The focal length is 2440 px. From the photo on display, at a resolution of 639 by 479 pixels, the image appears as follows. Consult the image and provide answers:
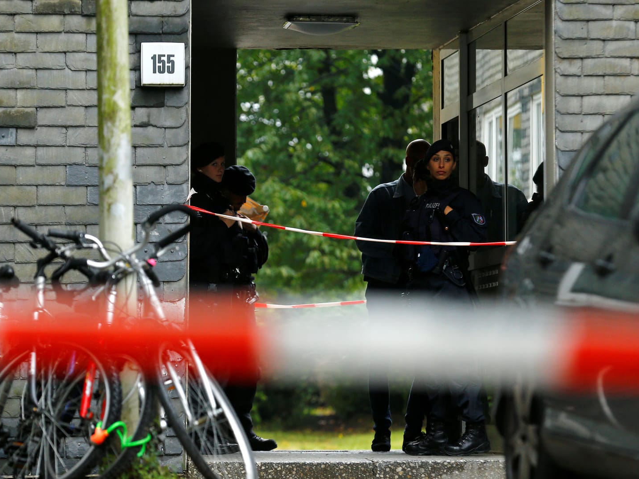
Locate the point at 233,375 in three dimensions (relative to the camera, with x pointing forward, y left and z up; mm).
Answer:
(15932, 564, -892)

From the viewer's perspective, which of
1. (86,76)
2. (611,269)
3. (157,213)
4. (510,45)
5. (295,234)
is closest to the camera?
(611,269)

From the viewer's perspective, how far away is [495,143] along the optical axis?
17828 millimetres

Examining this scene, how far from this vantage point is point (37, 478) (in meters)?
9.50

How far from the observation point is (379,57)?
163ft

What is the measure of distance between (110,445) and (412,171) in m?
7.42

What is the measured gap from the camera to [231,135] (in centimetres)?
2082

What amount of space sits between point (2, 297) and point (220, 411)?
7.02ft

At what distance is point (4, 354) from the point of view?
10010 millimetres

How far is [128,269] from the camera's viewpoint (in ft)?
31.9

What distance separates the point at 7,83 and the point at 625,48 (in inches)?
152

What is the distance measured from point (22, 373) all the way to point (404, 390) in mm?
39739

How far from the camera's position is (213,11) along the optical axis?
17493 mm

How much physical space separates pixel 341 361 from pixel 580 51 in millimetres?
34991

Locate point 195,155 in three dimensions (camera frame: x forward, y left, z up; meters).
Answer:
(15.98, 0.81, 0.55)

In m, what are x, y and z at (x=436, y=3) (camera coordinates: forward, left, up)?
(16.71, -0.80, 1.62)

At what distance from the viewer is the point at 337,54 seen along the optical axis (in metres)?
50.1

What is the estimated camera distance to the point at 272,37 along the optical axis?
1975cm

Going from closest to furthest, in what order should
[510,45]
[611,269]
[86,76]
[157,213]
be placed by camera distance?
[611,269]
[157,213]
[86,76]
[510,45]

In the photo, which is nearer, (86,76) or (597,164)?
(597,164)

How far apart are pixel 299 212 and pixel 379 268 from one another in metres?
30.5

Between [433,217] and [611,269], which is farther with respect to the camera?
[433,217]

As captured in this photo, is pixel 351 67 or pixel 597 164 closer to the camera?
pixel 597 164
